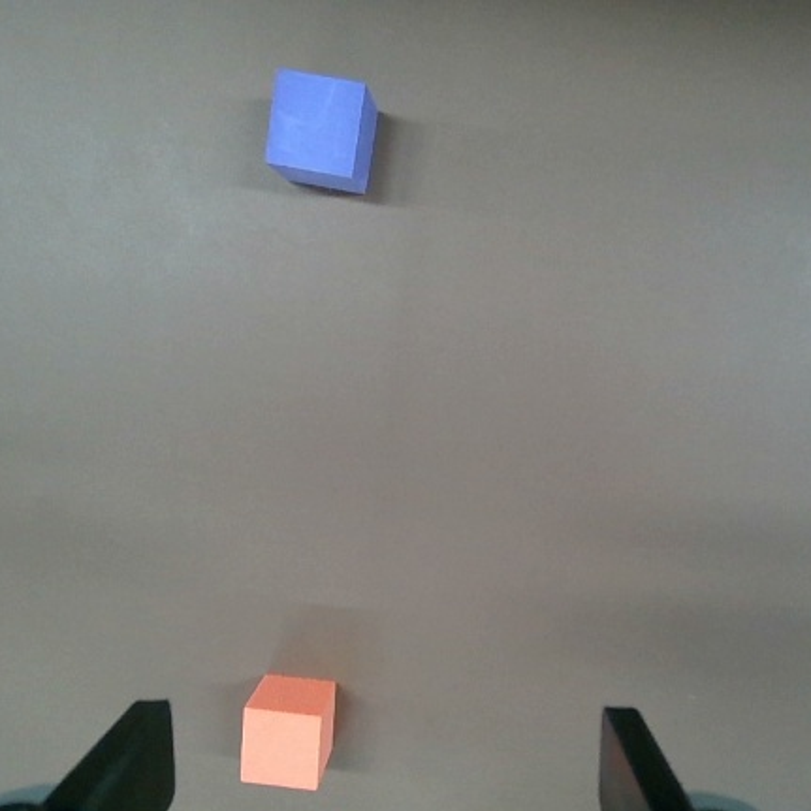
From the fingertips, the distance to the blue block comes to 42.6 centimeters.
